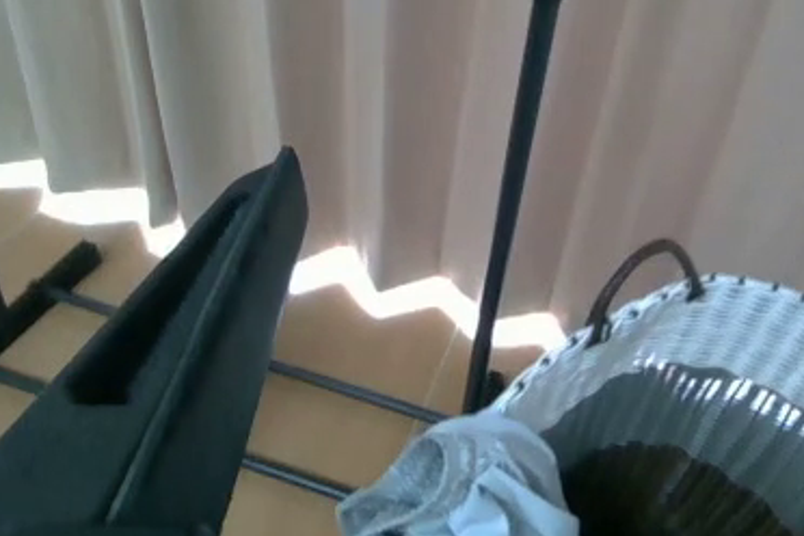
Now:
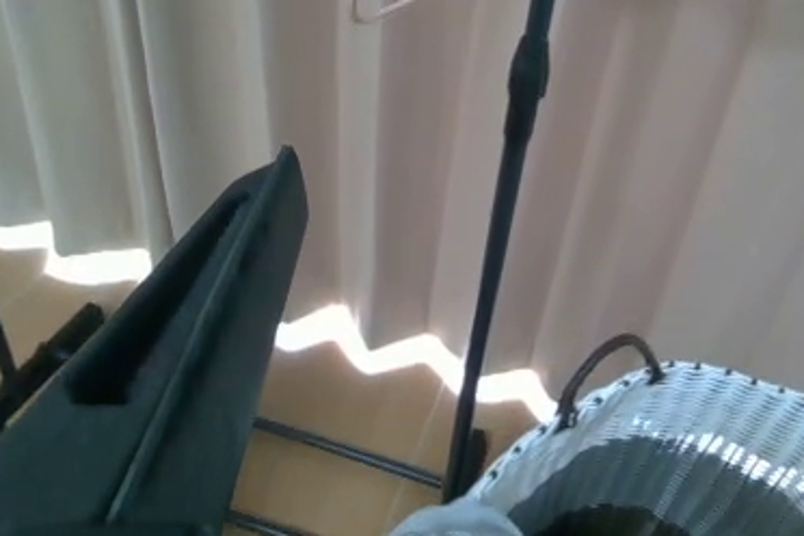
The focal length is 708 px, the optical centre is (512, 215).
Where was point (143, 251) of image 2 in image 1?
[140, 190]
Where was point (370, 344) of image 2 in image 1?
[379, 286]
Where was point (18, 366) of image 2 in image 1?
[8, 304]
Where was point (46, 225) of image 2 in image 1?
[40, 163]
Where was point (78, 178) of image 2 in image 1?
[70, 107]
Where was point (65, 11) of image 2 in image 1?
out of view
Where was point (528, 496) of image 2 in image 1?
[555, 422]
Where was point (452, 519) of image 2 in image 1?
[476, 427]
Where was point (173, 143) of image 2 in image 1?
[169, 64]
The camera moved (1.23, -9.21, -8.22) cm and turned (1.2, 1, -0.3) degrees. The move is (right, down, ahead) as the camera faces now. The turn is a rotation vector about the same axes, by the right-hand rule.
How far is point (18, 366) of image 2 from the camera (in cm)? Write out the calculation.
Match in image 1: (8, 304)
Lens distortion: small
With the camera's turn undone = (8, 304) rotated by (-1.2, -1, 0.3) degrees = (-13, 318)
Shift in y = 318 - 366 = -48 px
Pixels from centre = 318 - 215 = 103 px
Depth = (focal length * move down - pixels from centre * move ahead) / shift = (708 * (-9.21) - 103 * (-8.22)) / (-48) = (-6520.68 - (-846.66)) / (-48) = -5674.02 / (-48) = 118.2 cm
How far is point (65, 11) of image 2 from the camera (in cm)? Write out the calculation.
Match in image 1: out of view, so can't triangulate
Depth: about 101.1 cm
